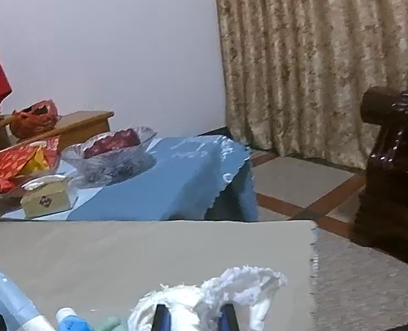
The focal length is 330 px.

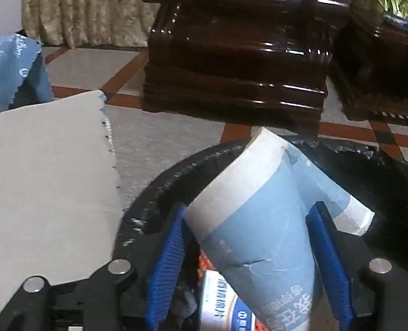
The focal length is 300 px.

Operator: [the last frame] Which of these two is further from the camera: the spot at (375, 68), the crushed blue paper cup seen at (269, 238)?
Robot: The spot at (375, 68)
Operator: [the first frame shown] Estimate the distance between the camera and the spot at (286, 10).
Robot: 6.7ft
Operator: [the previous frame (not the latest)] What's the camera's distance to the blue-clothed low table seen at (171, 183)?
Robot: 2.5ft
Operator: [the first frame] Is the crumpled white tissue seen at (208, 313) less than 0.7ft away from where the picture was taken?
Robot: Yes
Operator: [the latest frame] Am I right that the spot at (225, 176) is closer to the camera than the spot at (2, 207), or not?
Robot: Yes
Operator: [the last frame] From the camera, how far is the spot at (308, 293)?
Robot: 0.3ft
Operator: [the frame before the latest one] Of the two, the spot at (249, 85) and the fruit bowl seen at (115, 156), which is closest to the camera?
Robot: The fruit bowl seen at (115, 156)
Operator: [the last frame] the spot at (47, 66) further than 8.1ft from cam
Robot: No
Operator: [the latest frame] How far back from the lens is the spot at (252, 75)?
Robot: 3.8ft
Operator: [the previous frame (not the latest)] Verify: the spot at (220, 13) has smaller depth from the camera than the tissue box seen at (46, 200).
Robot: No
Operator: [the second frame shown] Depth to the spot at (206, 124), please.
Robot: 4.3ft
